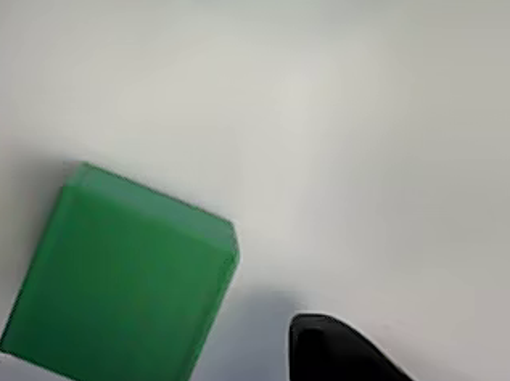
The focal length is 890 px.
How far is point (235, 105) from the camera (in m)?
0.115
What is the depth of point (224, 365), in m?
0.115
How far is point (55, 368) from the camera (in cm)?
9.4
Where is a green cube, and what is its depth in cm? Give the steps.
Location: (131, 272)
Edges: (35, 253), (209, 324)
Apparent size = √((209 - 35)² + (324 - 253)²) = 188 px
Actual size ≈ 2.0 cm
Depth = focal length · actual size / apparent size = 890 · 2.0 / 188 = 9.5 cm
